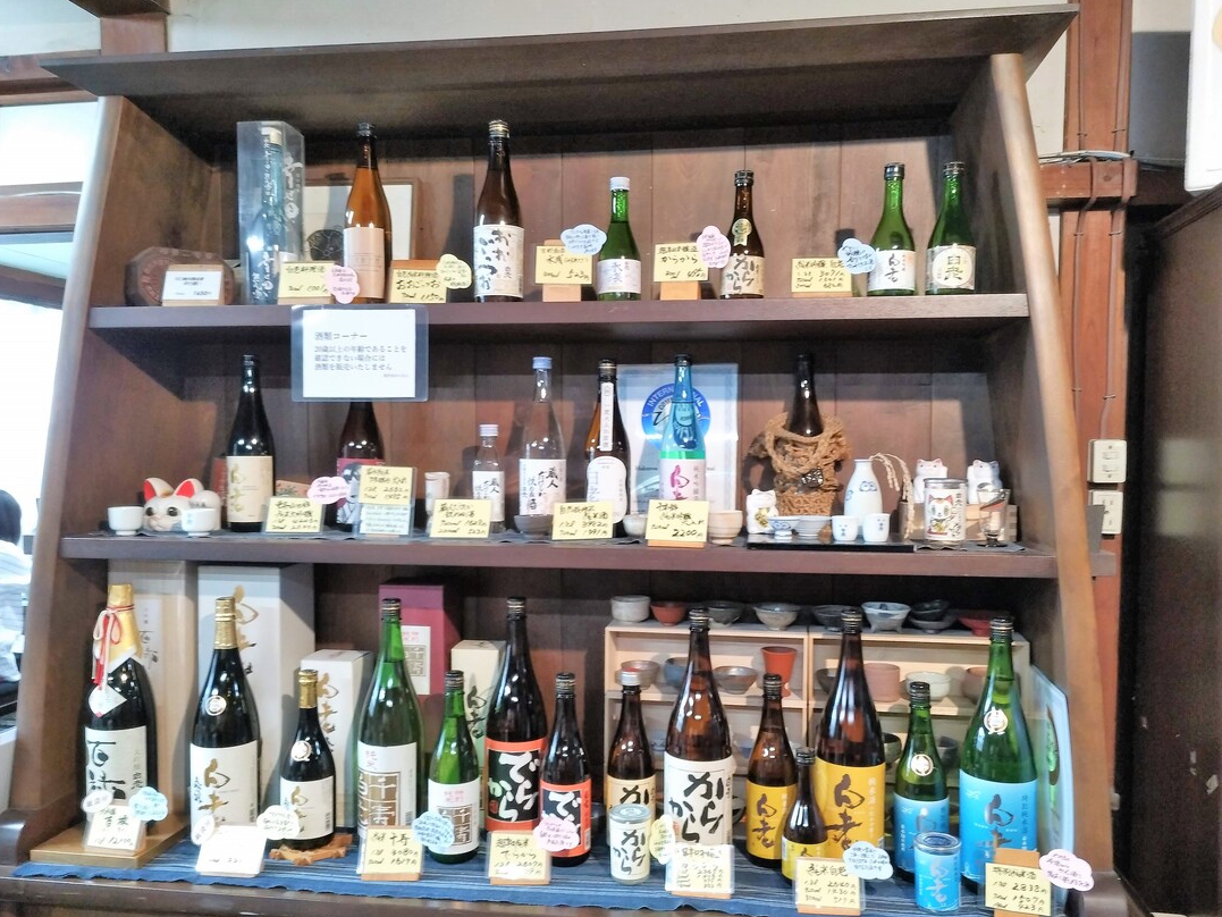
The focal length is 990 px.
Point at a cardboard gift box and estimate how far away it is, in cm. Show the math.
Position in the image: (264, 644)
Edges: (253, 568), (275, 801)
Size in pixels = √((275 − 253)² + (801 − 568)²) = 234 px
Real size ≈ 39.9 cm
Distance from the camera = focal length × real size / size in pixels = 990 × 39.9 / 234 = 168.8 cm
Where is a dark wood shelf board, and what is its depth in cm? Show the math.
Position in the image: (587, 80)
Edges: (56, 72), (1069, 23)
Size in pixels = √((1069 − 56)² + (72 − 23)²) = 1014 px
Real size ≈ 159.4 cm
Distance from the camera = focal length × real size / size in pixels = 990 × 159.4 / 1014 = 155.6 cm
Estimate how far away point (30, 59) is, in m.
1.971
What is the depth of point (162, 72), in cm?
156.5
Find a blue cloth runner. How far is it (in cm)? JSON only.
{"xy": [578, 890], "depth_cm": 145.5}
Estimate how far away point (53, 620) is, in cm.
158.6
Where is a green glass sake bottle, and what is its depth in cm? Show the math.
Position in the image: (996, 766)
Edges: (980, 881), (1004, 619)
Size in pixels = √((1004 − 980)² + (881 − 619)²) = 263 px
Real size ≈ 38.9 cm
Distance from the camera = focal length × real size / size in pixels = 990 × 38.9 / 263 = 146.4 cm
